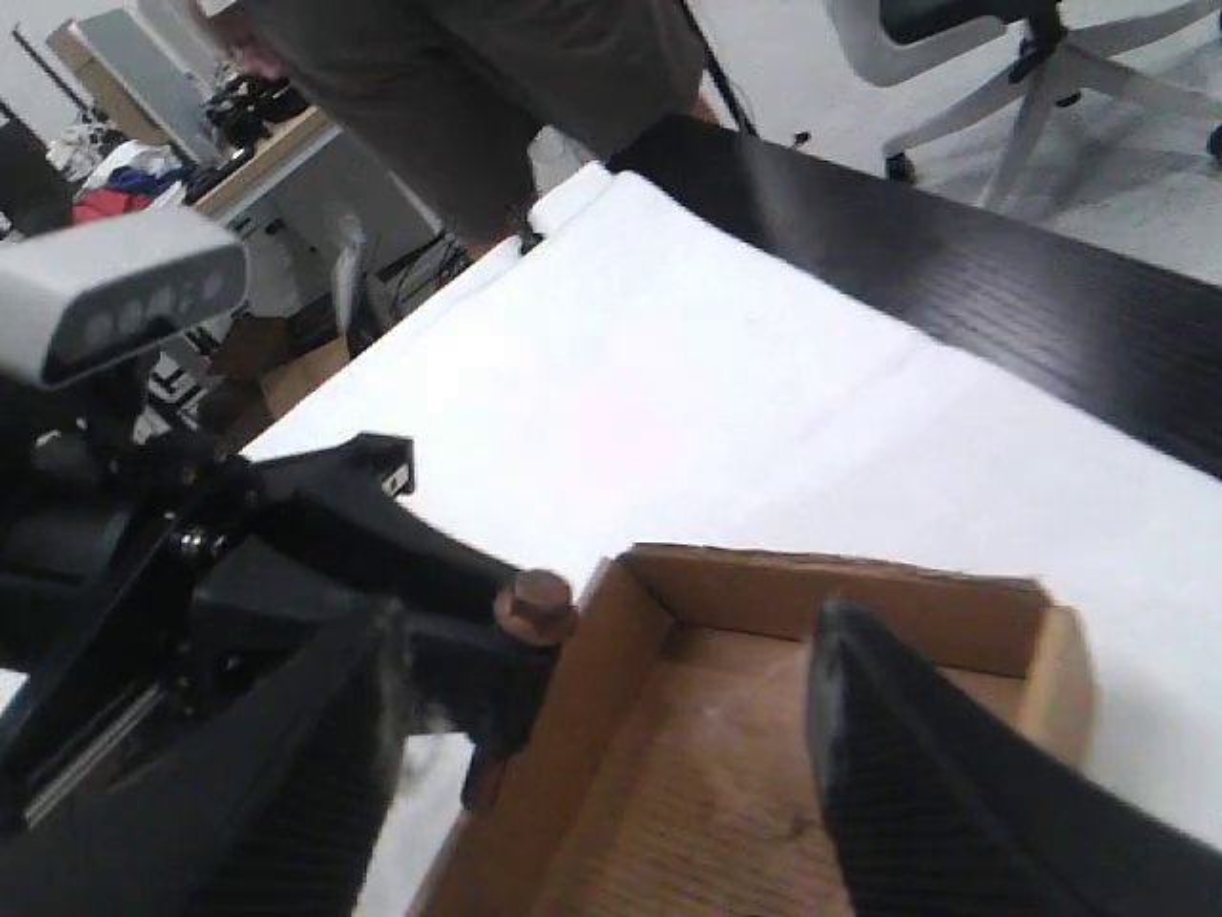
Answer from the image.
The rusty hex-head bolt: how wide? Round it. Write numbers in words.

Two centimetres.

